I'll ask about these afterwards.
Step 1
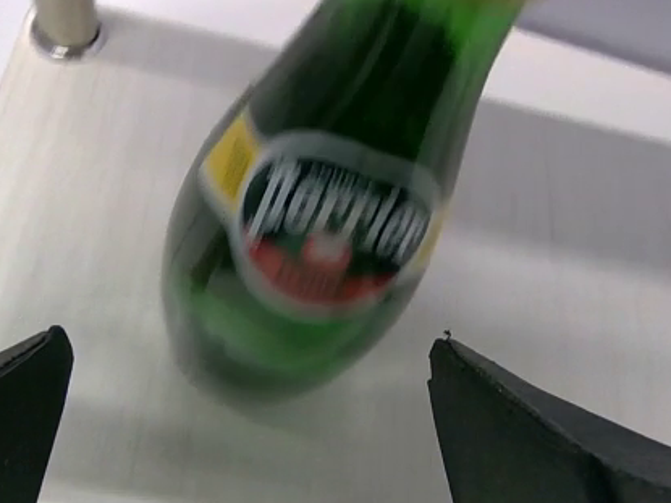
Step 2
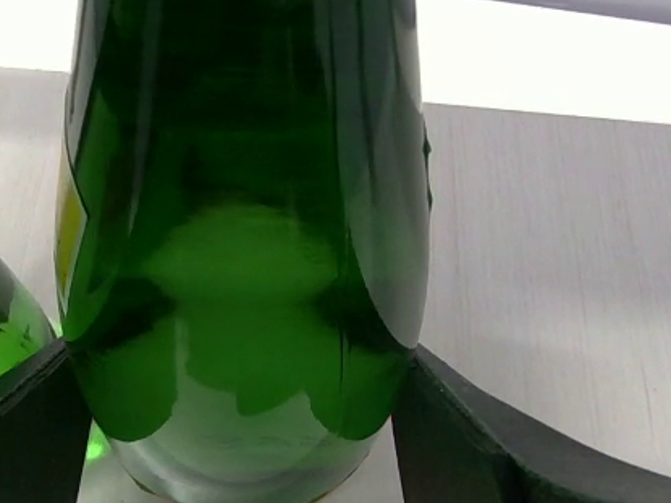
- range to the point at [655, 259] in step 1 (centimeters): 29.8
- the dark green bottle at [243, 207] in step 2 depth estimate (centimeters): 8.9
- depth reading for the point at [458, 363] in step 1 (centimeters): 12.8
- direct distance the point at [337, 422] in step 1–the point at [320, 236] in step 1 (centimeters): 12.3
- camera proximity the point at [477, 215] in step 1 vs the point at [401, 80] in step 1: point at [401, 80] in step 1
